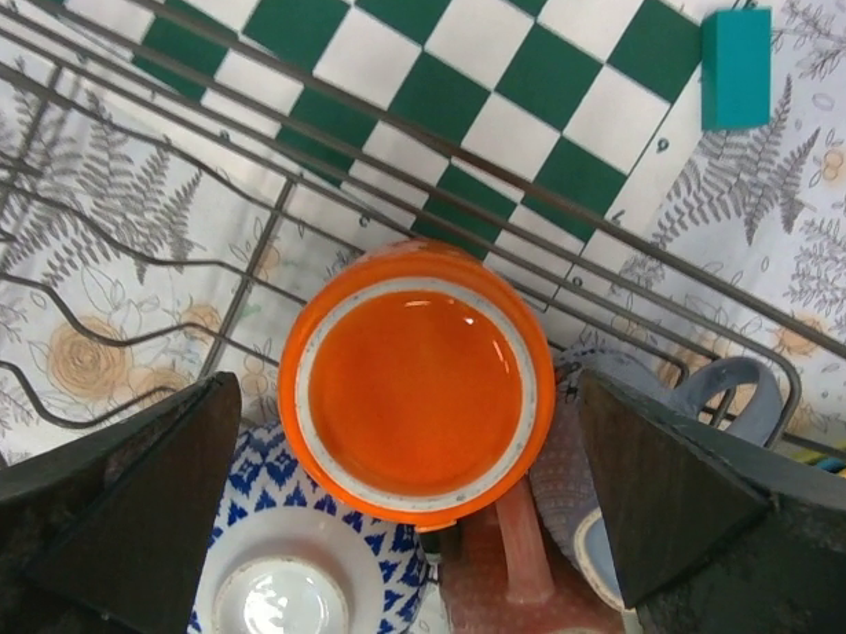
During a left-to-right gripper sweep in the camera's view, is the teal block at x=733, y=29 reached after or before the gripper's present spot?
Answer:
After
Scanning the camera image from right to left, does the teal block at x=733, y=29 show up earlier than the gripper?
Answer:
Yes
